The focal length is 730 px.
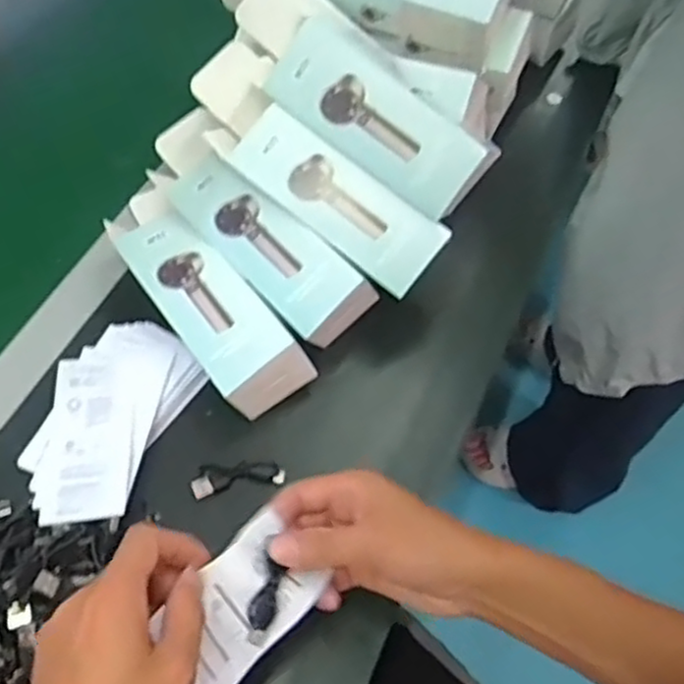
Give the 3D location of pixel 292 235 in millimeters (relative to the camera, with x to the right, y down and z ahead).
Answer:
(-36, -78, 531)

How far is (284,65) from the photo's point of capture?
535 millimetres

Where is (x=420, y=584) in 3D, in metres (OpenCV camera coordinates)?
(0.042, 0.130, 0.392)

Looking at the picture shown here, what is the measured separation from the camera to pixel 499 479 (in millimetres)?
1312

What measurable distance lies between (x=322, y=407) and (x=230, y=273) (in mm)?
125

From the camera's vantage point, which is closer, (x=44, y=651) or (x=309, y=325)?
(x=44, y=651)

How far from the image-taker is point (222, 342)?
50.0cm

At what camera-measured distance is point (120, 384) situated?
520 mm

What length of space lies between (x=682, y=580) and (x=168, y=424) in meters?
1.31

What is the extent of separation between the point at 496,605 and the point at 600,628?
59 millimetres

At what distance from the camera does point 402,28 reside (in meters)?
0.57

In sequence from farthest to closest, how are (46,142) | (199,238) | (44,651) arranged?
(46,142)
(199,238)
(44,651)

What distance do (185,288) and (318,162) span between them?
0.13 meters

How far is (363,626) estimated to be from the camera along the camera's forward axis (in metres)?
0.47

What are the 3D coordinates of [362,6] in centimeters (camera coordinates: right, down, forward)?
(1.6, -26.0, 56.7)

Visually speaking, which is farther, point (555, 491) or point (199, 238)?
point (555, 491)

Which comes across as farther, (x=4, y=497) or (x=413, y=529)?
(x=4, y=497)

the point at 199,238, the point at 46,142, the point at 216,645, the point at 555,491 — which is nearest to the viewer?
the point at 216,645

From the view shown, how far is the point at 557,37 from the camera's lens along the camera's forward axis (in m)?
0.81

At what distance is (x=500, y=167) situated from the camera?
0.68m

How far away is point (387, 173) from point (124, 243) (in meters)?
0.21

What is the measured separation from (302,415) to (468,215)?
9.91 inches

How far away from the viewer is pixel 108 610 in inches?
12.63
